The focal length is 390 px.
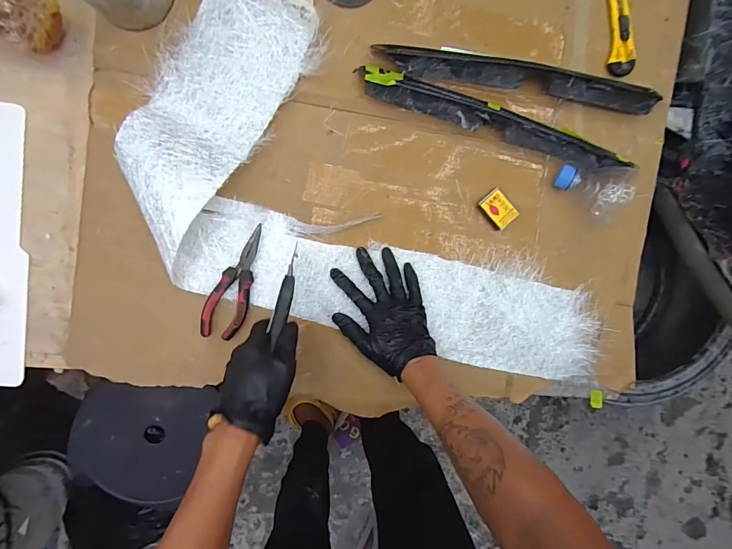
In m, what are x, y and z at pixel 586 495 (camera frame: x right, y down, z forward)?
(0.704, 0.706, 1.233)

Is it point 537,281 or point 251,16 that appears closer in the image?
point 251,16

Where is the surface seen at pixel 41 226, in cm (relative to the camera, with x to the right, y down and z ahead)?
(-42.3, -6.2, 50.5)

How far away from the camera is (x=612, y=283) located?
1.902ft

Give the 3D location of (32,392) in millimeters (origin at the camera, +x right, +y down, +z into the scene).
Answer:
(-842, 298, 975)

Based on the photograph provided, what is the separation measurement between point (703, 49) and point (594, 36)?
1.690ft

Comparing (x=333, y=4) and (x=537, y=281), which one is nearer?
(x=333, y=4)

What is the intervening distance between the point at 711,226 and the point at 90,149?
1.089 meters

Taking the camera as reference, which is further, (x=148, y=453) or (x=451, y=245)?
(x=148, y=453)

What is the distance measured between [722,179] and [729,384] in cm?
79.3

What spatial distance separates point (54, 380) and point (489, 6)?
1280 mm

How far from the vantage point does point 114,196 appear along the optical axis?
20.03 inches

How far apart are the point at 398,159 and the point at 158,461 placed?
637mm

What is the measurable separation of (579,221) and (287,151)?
43.6 centimetres

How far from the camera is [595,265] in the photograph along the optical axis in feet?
1.894

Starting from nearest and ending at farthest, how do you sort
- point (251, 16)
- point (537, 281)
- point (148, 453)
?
point (251, 16), point (537, 281), point (148, 453)

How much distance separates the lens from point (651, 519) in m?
1.289

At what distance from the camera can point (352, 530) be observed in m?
1.153

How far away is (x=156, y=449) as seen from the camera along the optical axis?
0.661 m

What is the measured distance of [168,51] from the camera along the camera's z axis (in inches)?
19.33

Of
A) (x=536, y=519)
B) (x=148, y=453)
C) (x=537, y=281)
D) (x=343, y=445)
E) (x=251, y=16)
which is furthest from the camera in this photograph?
(x=343, y=445)

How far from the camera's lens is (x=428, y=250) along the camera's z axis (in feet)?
1.849

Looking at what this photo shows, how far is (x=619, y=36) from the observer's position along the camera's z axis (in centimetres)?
55.5
